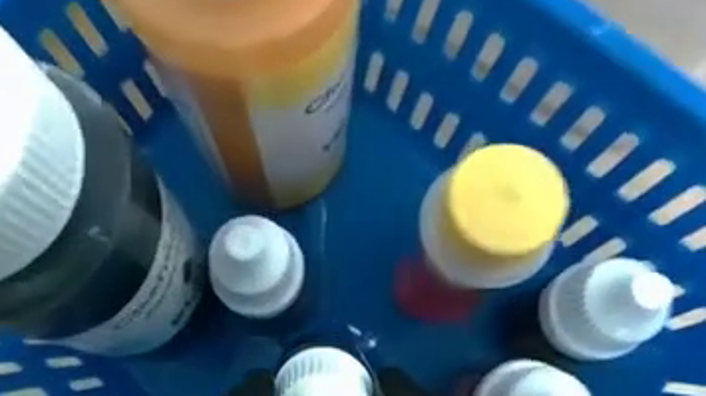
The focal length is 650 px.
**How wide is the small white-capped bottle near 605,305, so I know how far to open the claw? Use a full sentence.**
The span of the small white-capped bottle near 605,305 from edge to edge is 2.2 centimeters.

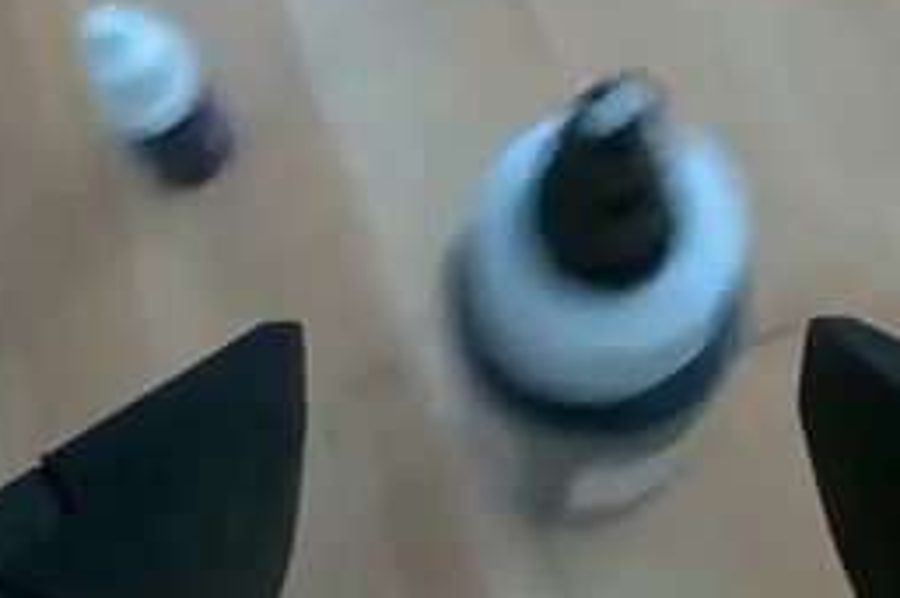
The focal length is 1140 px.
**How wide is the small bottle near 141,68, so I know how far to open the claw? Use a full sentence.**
The span of the small bottle near 141,68 from edge to edge is 1.7 centimeters.

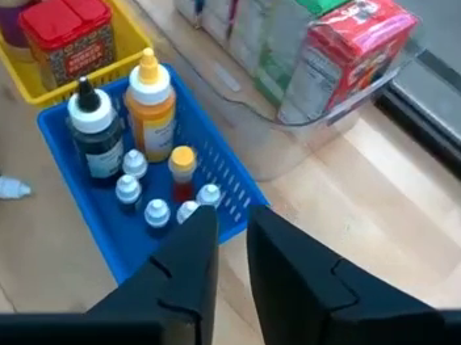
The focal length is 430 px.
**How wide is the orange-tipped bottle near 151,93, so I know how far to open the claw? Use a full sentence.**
The span of the orange-tipped bottle near 151,93 from edge to edge is 3.4 centimeters.

